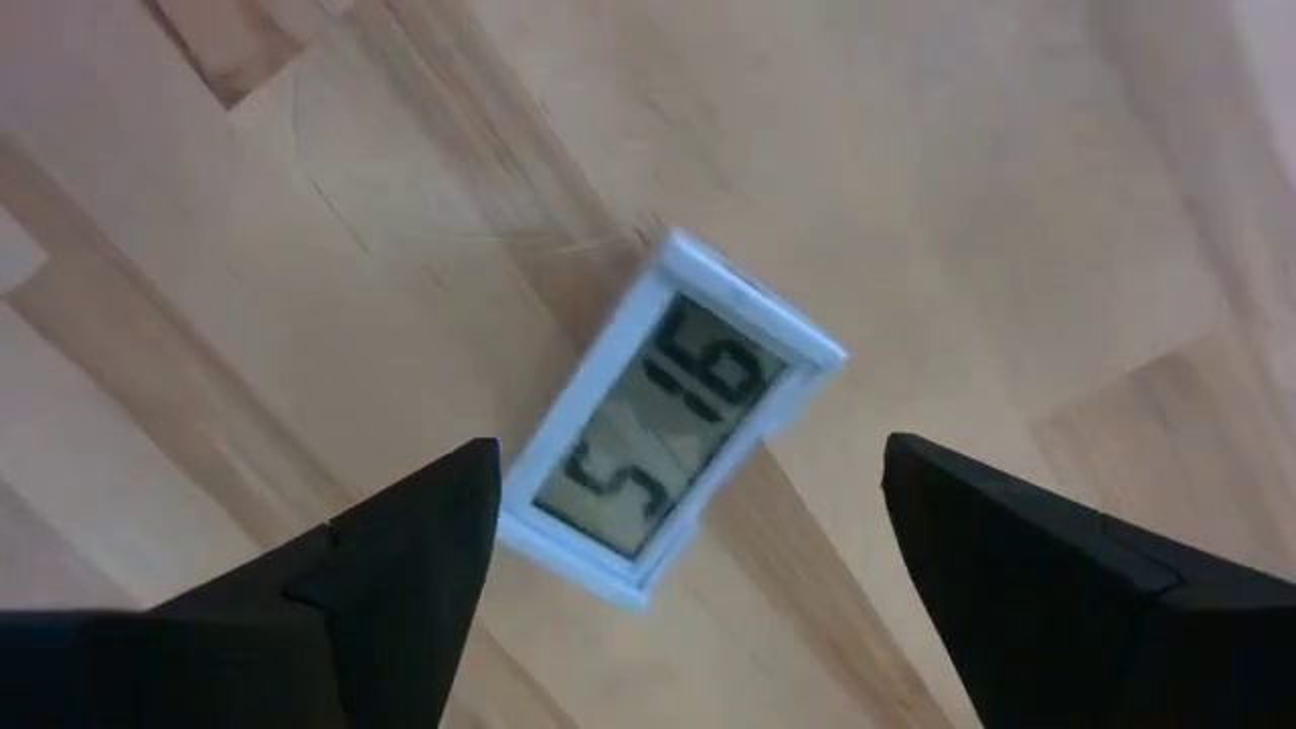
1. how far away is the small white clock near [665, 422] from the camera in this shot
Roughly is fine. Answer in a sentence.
The small white clock near [665, 422] is at a depth of 12 centimetres.
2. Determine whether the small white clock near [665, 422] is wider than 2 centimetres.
Yes.
